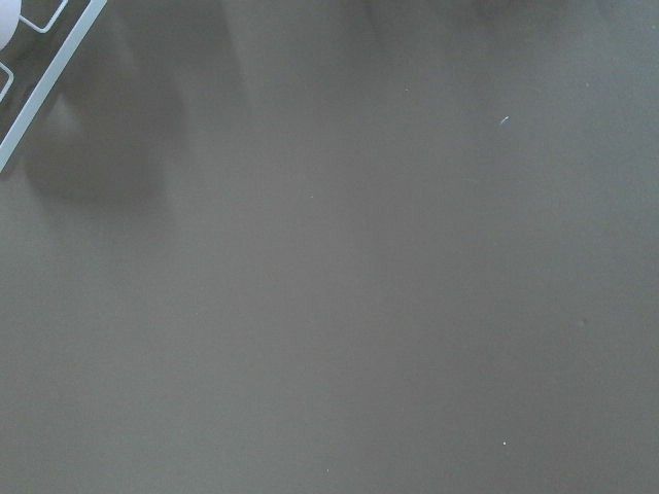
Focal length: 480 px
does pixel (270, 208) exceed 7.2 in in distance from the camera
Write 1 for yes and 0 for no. 1
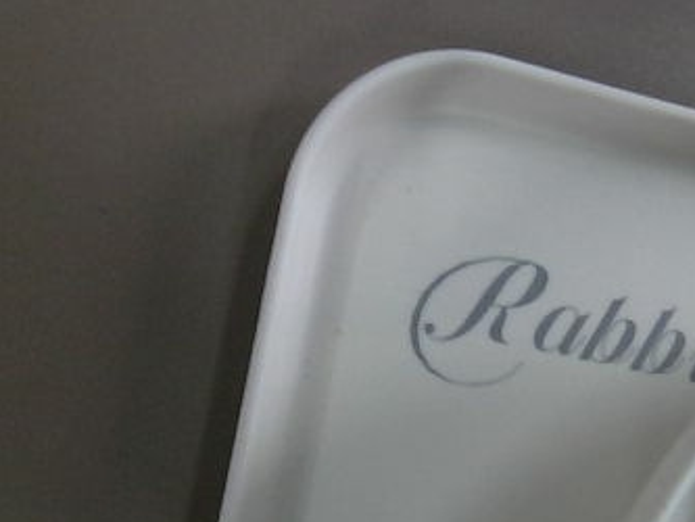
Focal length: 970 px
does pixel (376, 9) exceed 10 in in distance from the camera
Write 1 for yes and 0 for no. 0
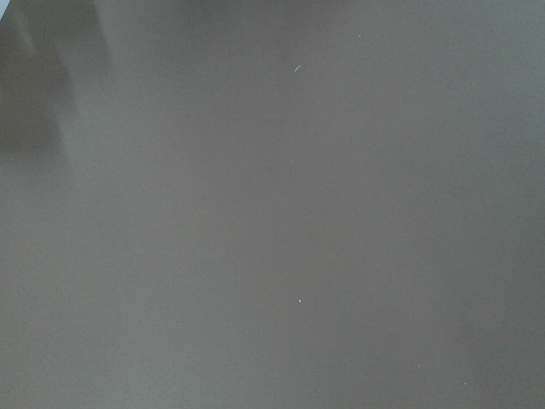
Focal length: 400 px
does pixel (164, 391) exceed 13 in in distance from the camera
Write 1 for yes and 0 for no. 1
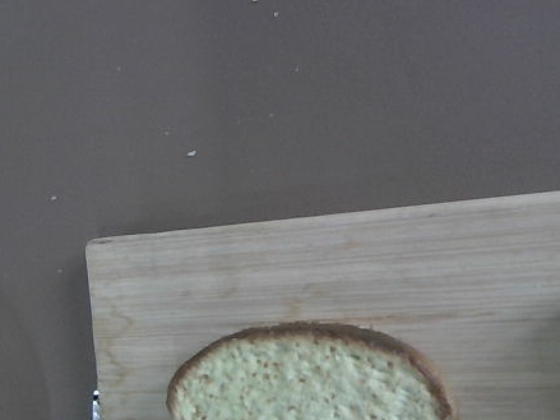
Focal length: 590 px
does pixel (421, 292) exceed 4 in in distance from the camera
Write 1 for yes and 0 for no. 1
